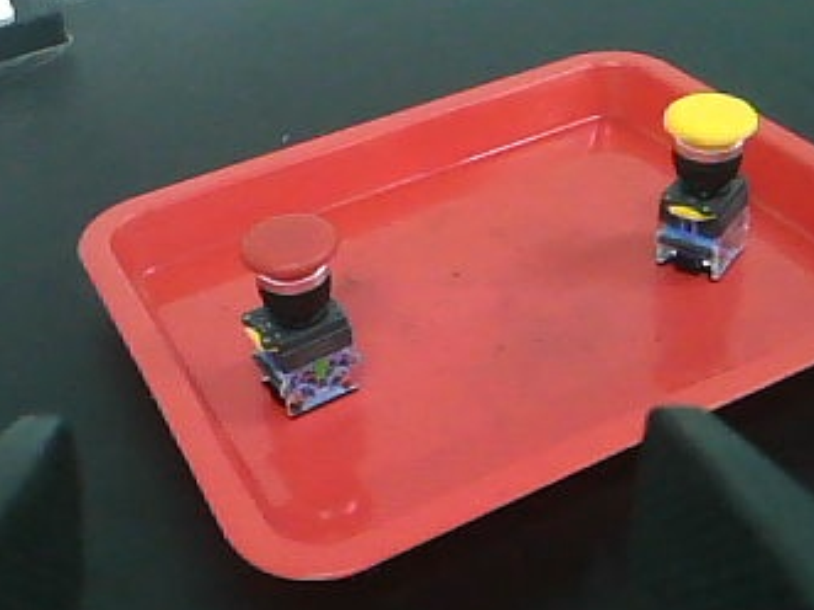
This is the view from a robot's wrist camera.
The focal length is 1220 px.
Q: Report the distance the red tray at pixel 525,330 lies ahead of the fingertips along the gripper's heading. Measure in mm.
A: approx. 366 mm
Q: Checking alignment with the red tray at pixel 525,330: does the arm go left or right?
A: right
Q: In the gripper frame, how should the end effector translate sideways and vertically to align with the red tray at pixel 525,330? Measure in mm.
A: right by 74 mm, down by 179 mm
